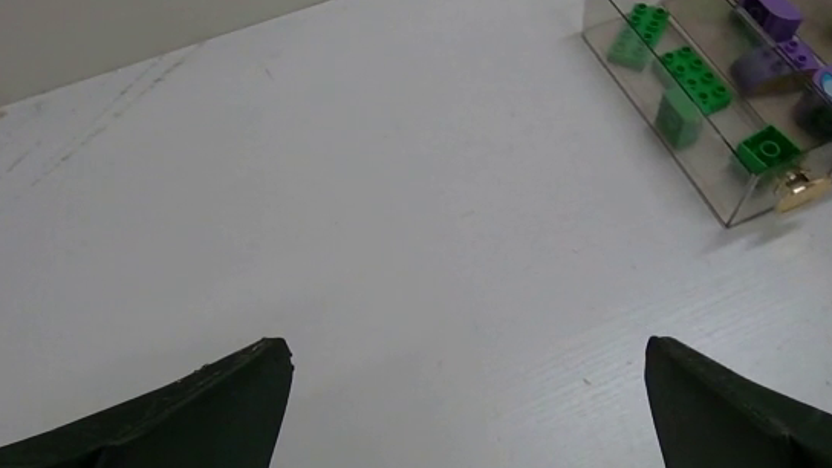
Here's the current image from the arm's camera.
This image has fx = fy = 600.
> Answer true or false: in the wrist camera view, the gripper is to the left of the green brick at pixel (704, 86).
true
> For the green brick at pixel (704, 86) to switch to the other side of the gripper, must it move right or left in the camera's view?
left
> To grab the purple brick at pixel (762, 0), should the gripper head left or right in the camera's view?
right
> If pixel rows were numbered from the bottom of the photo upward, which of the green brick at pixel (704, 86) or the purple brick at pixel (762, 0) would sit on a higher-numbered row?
the purple brick
